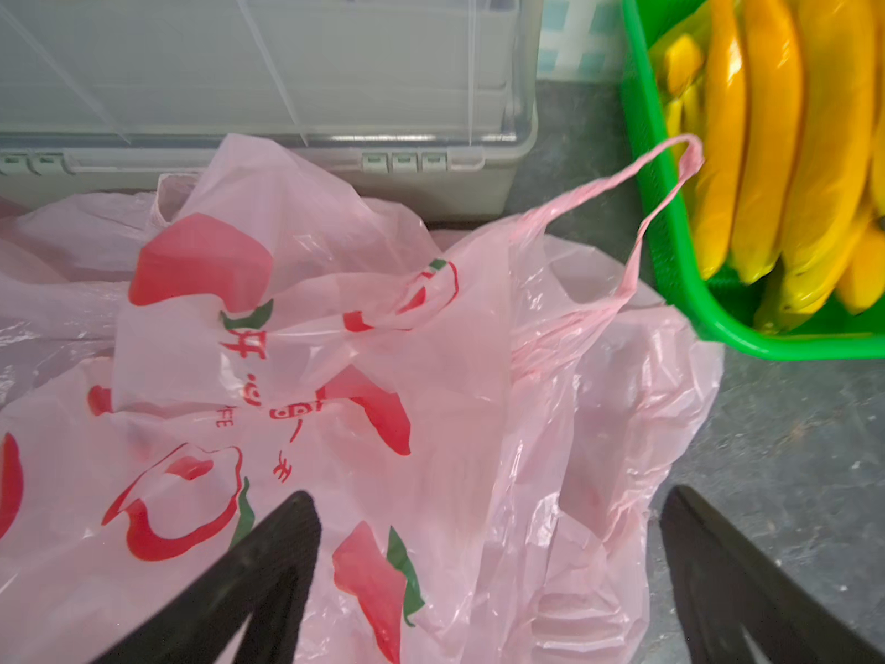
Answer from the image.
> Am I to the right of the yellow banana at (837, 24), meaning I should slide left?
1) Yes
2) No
2
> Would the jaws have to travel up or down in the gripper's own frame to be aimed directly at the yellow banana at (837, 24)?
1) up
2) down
1
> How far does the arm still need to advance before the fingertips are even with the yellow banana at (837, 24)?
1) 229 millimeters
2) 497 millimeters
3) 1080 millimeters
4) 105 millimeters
1
